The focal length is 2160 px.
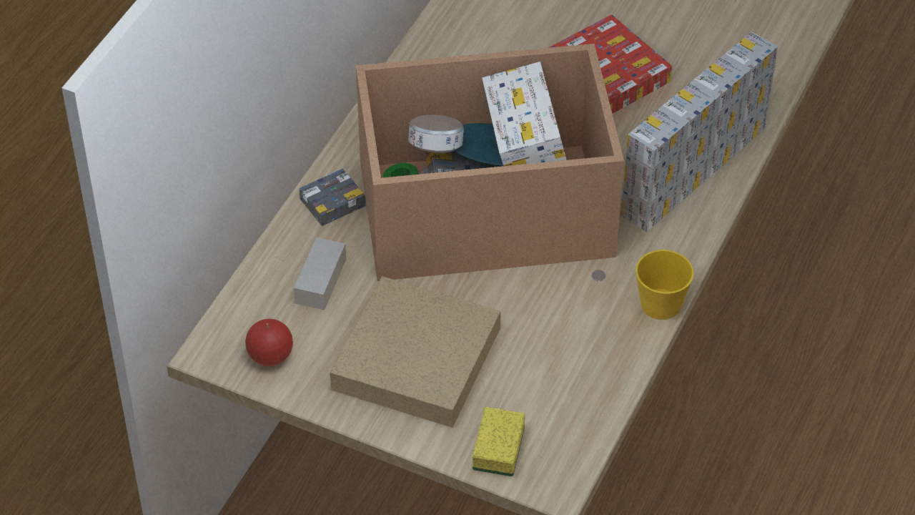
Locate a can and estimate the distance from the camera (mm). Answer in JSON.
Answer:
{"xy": [435, 133], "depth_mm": 3317}

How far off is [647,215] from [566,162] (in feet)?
0.77

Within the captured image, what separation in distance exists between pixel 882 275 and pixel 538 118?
1.23 metres

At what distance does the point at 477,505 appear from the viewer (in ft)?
12.81

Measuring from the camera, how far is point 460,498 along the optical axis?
391.5 centimetres

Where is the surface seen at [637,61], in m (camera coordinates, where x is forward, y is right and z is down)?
(3.653, 0.306, -0.331)

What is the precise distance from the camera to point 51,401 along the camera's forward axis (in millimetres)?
4060

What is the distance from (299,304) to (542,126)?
18.38 inches

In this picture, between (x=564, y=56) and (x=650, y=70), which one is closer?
(x=564, y=56)

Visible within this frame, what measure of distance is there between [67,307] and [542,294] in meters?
1.23

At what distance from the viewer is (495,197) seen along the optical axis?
3.27 metres

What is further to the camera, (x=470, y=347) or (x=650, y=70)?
(x=650, y=70)

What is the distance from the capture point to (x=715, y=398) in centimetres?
406.6

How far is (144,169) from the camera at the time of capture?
314.2 centimetres

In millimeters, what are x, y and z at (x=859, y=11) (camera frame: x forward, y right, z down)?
(4781, 892, -546)

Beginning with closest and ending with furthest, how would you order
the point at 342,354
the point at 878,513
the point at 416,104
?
1. the point at 342,354
2. the point at 416,104
3. the point at 878,513

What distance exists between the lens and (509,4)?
3806 mm

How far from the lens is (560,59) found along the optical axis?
3.42 metres
